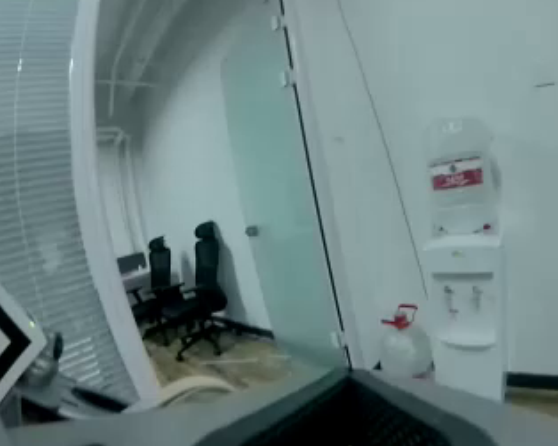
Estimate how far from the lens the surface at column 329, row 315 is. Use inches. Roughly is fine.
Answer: 50 in.
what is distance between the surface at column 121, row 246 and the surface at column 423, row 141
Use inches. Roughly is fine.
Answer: 162 in.
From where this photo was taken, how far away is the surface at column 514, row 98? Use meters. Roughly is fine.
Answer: 0.72 m.
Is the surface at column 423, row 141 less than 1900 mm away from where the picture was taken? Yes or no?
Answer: Yes.
